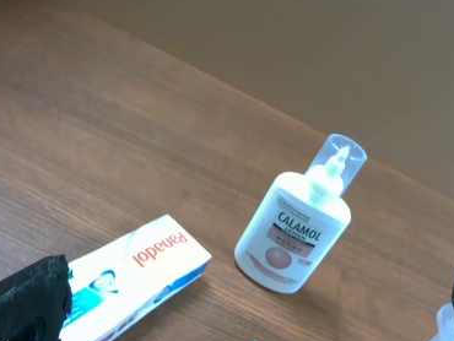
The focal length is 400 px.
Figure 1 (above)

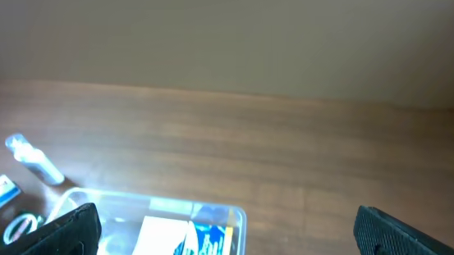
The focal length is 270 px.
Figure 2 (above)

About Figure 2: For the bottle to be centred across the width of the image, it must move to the right.
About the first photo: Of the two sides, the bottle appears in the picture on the right.
